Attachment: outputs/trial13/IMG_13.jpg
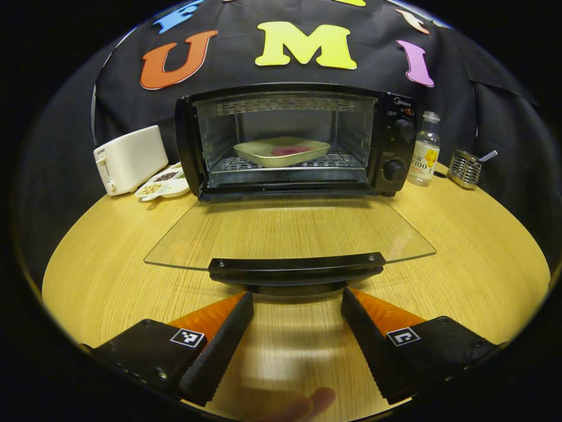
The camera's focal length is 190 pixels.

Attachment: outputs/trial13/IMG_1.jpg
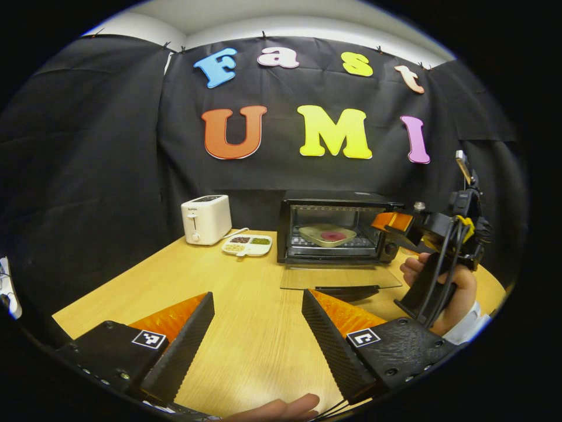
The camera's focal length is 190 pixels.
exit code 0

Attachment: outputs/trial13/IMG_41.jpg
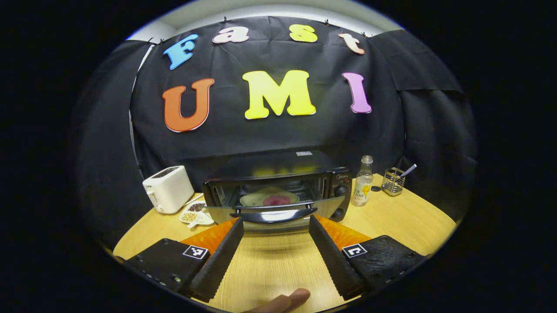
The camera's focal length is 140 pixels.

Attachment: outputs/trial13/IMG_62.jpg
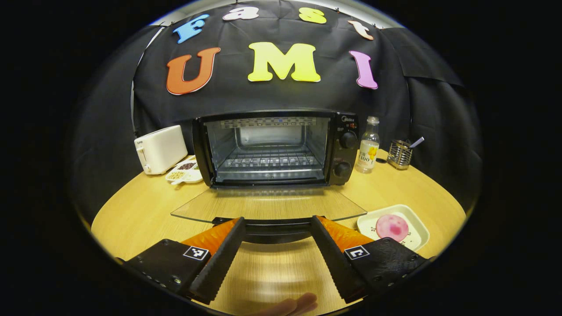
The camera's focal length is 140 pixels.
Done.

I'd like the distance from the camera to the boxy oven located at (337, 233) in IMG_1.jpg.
around 519mm
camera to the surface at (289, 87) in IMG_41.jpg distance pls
around 555mm
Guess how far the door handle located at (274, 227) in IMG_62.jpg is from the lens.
around 139mm
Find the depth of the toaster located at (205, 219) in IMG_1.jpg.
around 540mm
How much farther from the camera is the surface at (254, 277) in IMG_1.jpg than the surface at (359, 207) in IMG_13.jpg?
146mm
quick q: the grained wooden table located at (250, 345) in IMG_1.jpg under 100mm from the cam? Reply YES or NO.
NO
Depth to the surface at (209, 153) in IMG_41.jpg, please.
around 572mm
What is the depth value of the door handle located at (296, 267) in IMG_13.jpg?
around 120mm
